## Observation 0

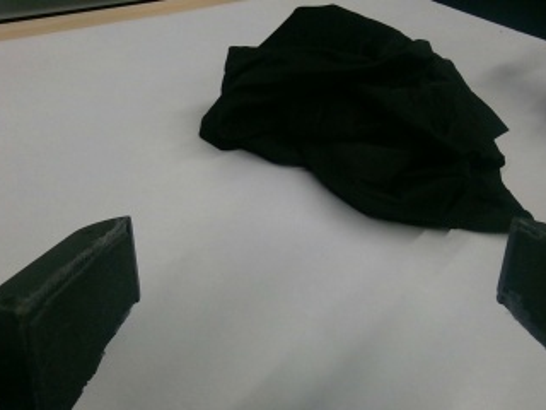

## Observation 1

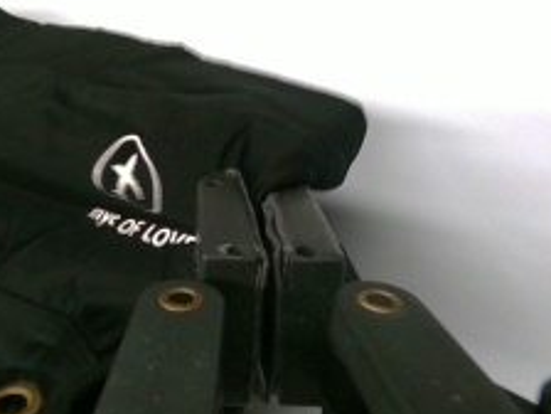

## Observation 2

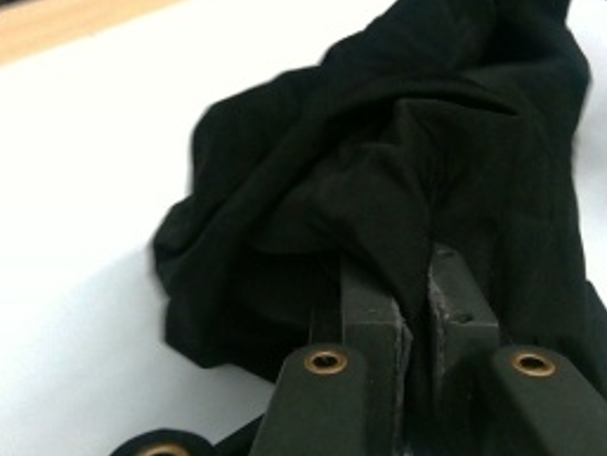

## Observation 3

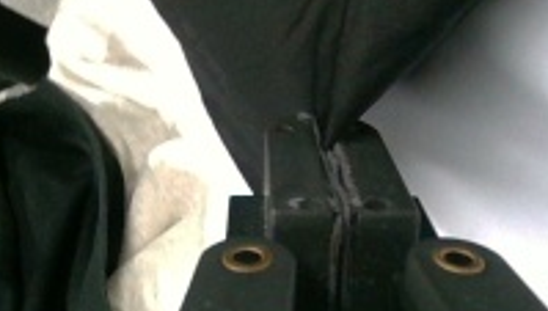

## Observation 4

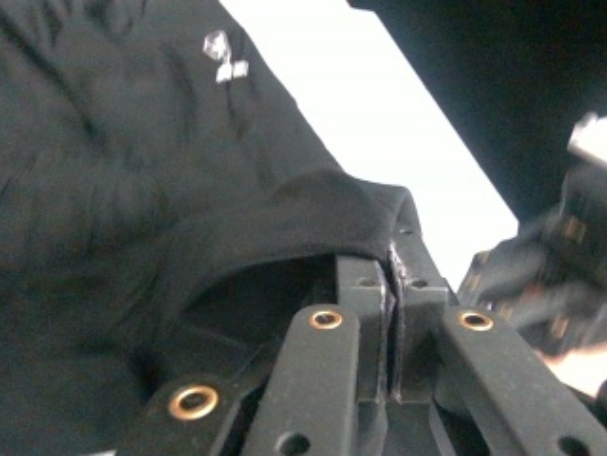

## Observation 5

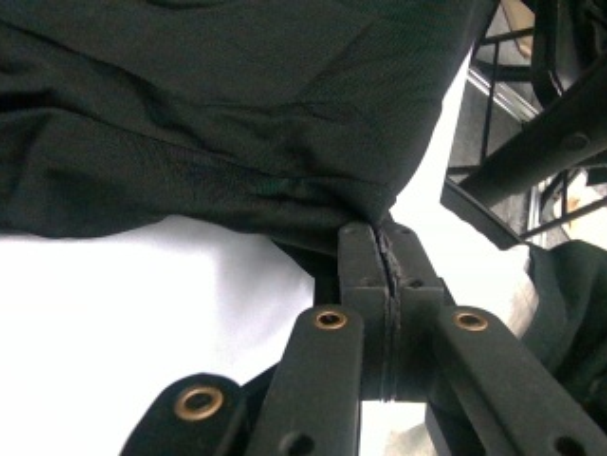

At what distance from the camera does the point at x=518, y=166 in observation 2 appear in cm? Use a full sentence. The distance between the lens and the point at x=518, y=166 in observation 2 is 14.3 cm.
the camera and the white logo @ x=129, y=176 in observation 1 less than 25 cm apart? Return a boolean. True
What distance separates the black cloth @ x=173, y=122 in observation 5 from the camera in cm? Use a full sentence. The z-distance from the camera to the black cloth @ x=173, y=122 in observation 5 is 13.2 cm.
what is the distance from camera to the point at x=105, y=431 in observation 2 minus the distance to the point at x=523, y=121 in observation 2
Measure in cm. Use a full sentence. Along the optical axis, the point at x=105, y=431 in observation 2 is offset behind the point at x=523, y=121 in observation 2 by 4.6 cm.
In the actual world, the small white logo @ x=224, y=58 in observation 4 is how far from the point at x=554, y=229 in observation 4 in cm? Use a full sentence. As the crow flies, the small white logo @ x=224, y=58 in observation 4 to the point at x=554, y=229 in observation 4 is 24.1 cm.
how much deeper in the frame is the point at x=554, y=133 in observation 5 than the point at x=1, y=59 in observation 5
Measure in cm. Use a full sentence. Behind the point at x=1, y=59 in observation 5, at a greater camera distance, sits the point at x=554, y=133 in observation 5, by 23.8 cm.
